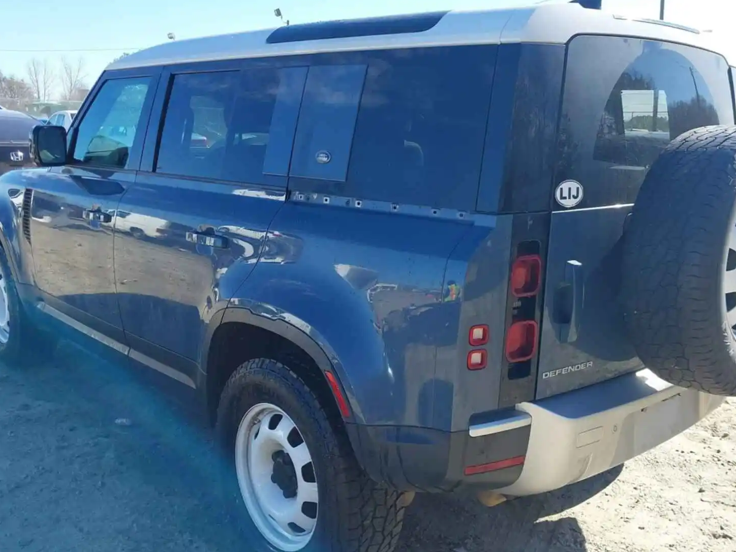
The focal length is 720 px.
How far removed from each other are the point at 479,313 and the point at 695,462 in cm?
235

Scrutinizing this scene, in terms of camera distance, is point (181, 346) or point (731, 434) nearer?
point (181, 346)

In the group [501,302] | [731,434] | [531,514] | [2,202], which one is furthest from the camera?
[2,202]

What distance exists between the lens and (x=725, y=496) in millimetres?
3512

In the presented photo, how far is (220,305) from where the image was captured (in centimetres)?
304

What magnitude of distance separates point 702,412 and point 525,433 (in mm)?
1009

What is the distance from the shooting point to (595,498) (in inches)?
140

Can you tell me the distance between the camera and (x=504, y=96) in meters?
2.30

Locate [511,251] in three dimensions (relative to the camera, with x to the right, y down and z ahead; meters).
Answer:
(0.46, -0.08, 2.28)

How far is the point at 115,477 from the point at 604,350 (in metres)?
2.62

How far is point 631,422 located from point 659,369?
24 centimetres

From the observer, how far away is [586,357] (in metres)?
2.54

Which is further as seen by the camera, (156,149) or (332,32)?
(156,149)

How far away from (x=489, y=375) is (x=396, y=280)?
431mm

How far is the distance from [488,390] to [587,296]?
500 millimetres

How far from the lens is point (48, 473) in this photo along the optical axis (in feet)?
12.6

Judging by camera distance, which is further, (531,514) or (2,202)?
(2,202)

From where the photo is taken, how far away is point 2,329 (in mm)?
5496

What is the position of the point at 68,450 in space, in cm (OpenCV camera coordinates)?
(-168, 98, 411)

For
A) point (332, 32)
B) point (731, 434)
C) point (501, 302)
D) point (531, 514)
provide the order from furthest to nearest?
1. point (731, 434)
2. point (531, 514)
3. point (332, 32)
4. point (501, 302)

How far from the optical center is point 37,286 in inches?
188

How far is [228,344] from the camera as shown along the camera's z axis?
3.19 meters

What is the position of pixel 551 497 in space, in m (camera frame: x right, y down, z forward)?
(0.93, 1.12, 3.59)
